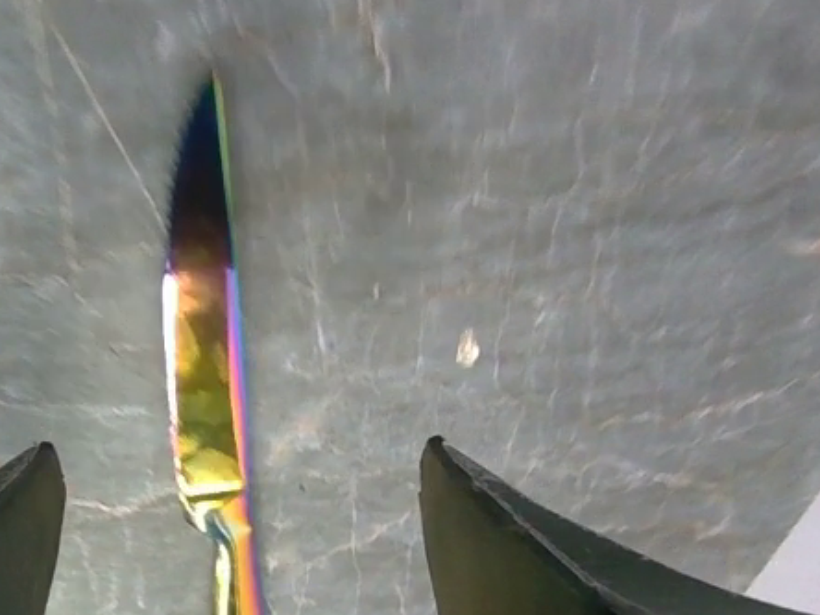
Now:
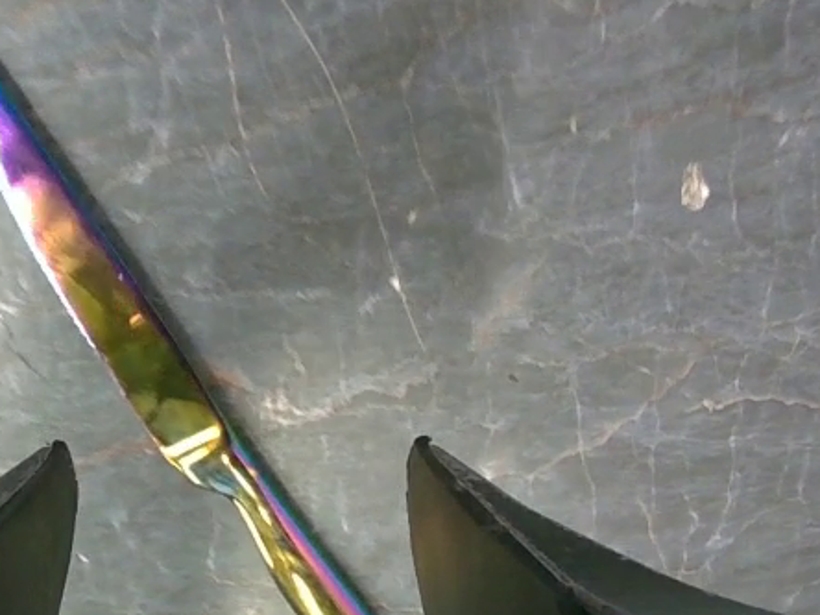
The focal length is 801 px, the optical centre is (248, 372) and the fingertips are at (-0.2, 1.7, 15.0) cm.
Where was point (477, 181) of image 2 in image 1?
[288, 329]
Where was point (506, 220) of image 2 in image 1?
[310, 362]
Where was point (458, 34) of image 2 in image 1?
[285, 204]
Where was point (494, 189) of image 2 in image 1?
[302, 336]
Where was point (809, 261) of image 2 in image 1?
[547, 410]
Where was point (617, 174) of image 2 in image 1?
[407, 333]
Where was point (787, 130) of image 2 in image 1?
[543, 311]
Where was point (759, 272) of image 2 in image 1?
[509, 416]
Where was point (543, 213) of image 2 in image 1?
[342, 358]
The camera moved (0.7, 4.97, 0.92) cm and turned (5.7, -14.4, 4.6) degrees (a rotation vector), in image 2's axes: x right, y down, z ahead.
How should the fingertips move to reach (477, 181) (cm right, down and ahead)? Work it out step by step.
Match in image 1: (288, 329)
Lens distortion: small
Without the rotation = (288, 329) rotated by (-5.7, 14.4, -4.6) degrees = (496, 397)
Parallax in y = 397 − 181 = 216 px
Pixels from centre = 397 − 372 = 25 px
Depth = (focal length × move down − pixels from centre × move ahead) / parallax = (801 × 4.97 − 25 × 0.92) / 216 = (3980.97 − 23) / 216 = 3957.97 / 216 = 18.3 cm
Right of the camera = (x − centre x) × depth / focal length = (477 − 248) × 18.3 / 801 = 5.2 cm
Down from the camera = (y − centre y) × depth / focal length = (181 − 372) × 18.3 / 801 = -4.4 cm
From the fingertips = (right, down, depth) − fingertips = (5.2, -4.4, 18.3) − (-0.2, 1.7, 15.0) = (5.4, -6.1, 3.3) cm
Is that point where the fingertips would close? no
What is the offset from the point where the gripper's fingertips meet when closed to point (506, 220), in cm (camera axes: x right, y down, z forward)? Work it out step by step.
Match in image 1: (310, 362)
Lens distortion: small
Without the rotation = (310, 362) rotated by (-5.7, 14.4, -4.6) degrees = (524, 430)
Parallax in y = 430 − 220 = 210 px
Pixels from centre = 430 − 372 = 58 px
Depth = (focal length × move down − pixels from centre × move ahead) / parallax = (801 × 4.97 − 58 × 0.92) / 210 = (3980.97 − 53.36) / 210 = 3927.61 / 210 = 18.7 cm
Right of the camera = (x − centre x) × depth / focal length = (506 − 248) × 18.7 / 801 = 6.0 cm
Down from the camera = (y − centre y) × depth / focal length = (220 − 372) × 18.7 / 801 = -3.5 cm
From the fingertips = (right, down, depth) − fingertips = (6.0, -3.5, 18.7) − (-0.2, 1.7, 15.0) = (6.2, -5.2, 3.7) cm
Is that point where the fingertips would close? no
